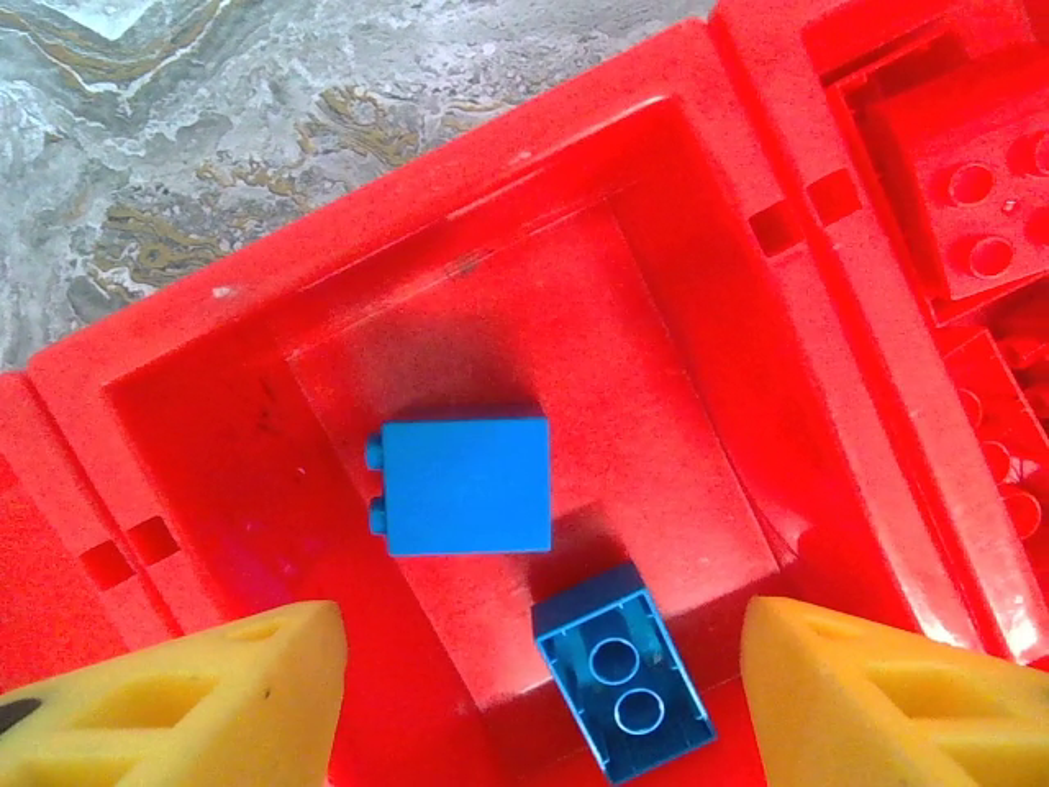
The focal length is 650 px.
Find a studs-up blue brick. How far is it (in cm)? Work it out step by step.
Position in the image: (623, 689)
Edge pixels: (566, 701), (675, 648)
Apparent size = √((675 - 566)² + (701 - 648)²) = 121 px
Actual size ≈ 3.1 cm
Depth = focal length · actual size / apparent size = 650 · 3.1 / 121 = 16.7 cm
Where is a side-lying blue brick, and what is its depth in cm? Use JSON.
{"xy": [463, 486], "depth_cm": 14.8}
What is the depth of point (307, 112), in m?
0.171
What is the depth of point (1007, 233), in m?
0.134
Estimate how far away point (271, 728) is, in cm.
7.0
